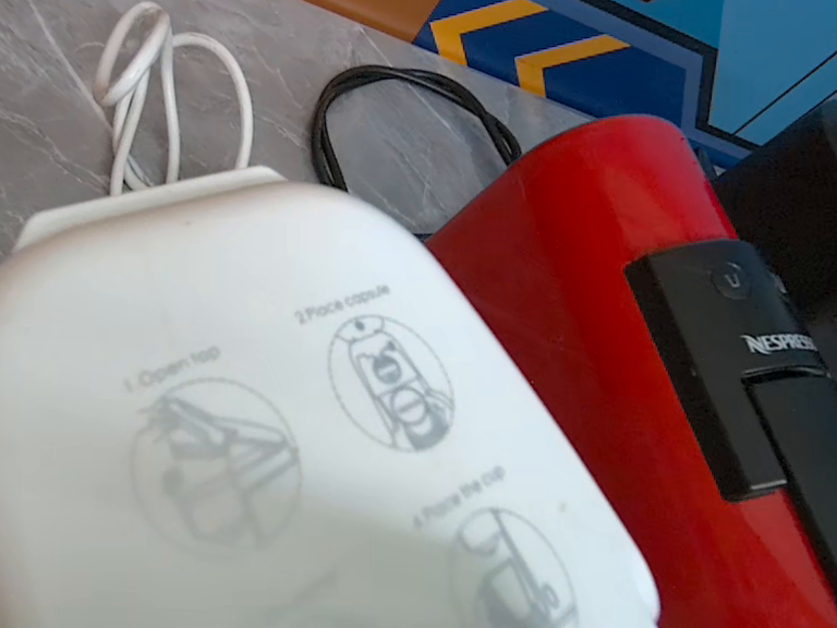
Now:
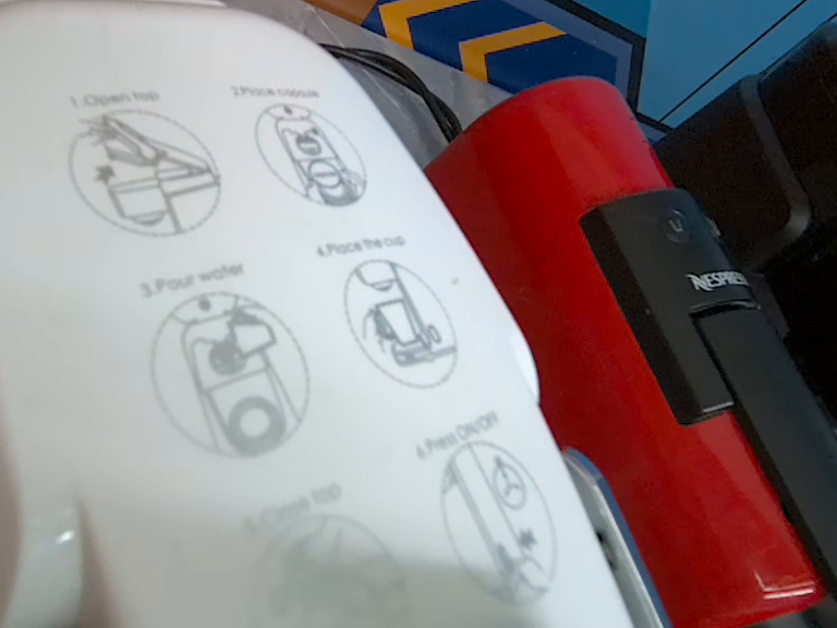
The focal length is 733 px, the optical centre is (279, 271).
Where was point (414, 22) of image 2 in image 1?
[468, 38]
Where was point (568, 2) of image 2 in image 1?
[632, 14]
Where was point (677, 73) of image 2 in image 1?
[752, 84]
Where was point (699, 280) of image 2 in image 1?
[755, 342]
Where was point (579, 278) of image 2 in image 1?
[634, 341]
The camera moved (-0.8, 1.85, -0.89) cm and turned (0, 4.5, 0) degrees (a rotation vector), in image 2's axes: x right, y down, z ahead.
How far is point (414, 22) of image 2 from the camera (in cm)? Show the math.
Match in image 1: (468, 38)
Lens distortion: small, but non-square pixels can throw off triangulation
Estimated depth ≈ 63.0 cm
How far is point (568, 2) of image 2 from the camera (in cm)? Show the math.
Match in image 1: (632, 14)
Lens distortion: small, but non-square pixels can throw off triangulation
Estimated depth ≈ 61.3 cm
